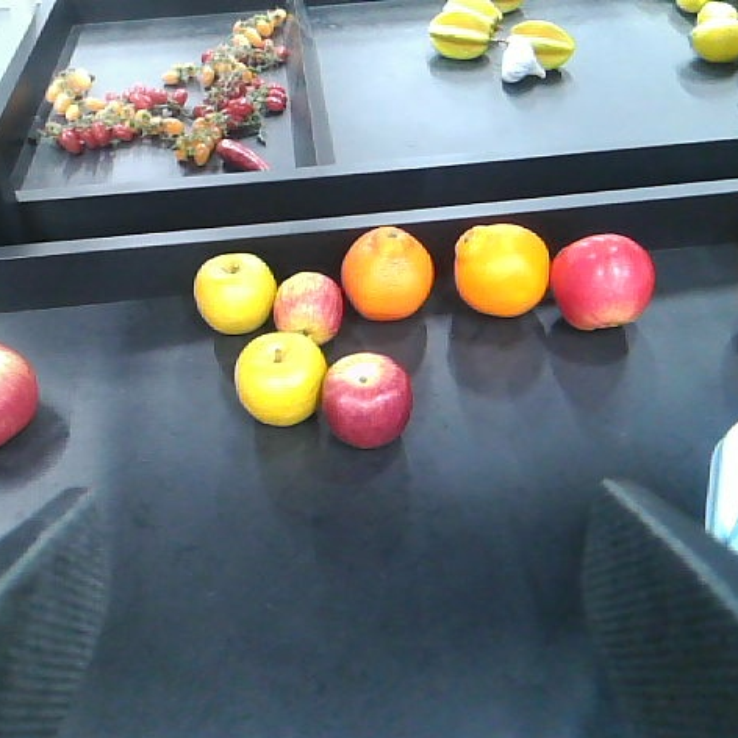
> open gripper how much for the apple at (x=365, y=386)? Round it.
7cm
